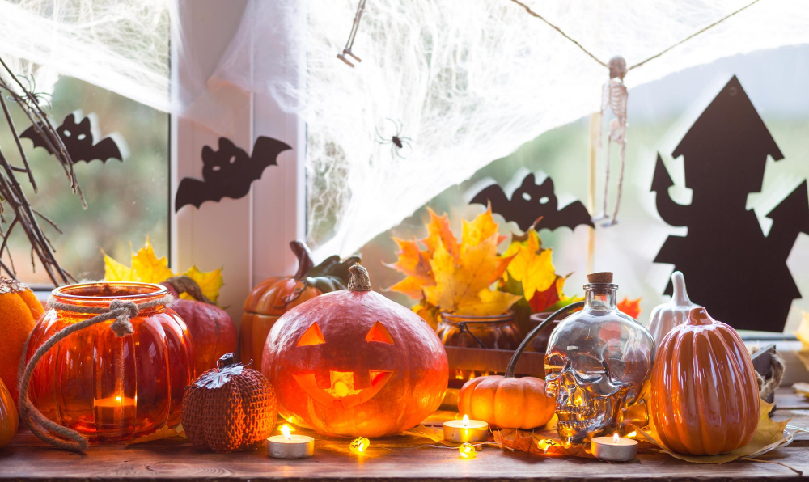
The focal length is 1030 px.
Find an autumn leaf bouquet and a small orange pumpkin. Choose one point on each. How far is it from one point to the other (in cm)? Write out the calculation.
Autumn leaf bouquet: at (476, 271), depth ≈ 103.9 cm
Small orange pumpkin: at (704, 387), depth ≈ 81.4 cm
Difference in the image plane ≈ 18.6 cm
Depth difference = 103.9 - 81.4 = 22.5 cm
Distance = √(difference in the image plane² + depth difference²) = √(18.6² + 22.5²) = 29.2 cm
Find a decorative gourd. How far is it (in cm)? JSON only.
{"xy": [355, 363], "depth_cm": 86.1}
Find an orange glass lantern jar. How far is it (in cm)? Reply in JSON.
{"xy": [112, 365], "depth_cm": 86.2}
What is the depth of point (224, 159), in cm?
111.4
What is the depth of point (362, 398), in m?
0.866
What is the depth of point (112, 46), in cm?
109.8
